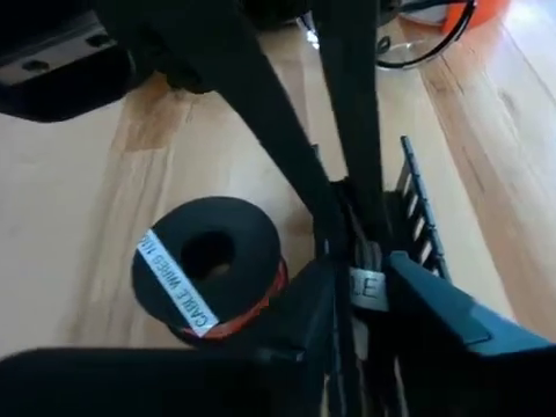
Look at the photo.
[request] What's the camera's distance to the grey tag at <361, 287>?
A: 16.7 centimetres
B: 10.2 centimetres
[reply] B
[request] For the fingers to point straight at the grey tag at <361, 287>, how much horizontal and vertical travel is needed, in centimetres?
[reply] 0.3 centimetres left, 0.0 centimetres down
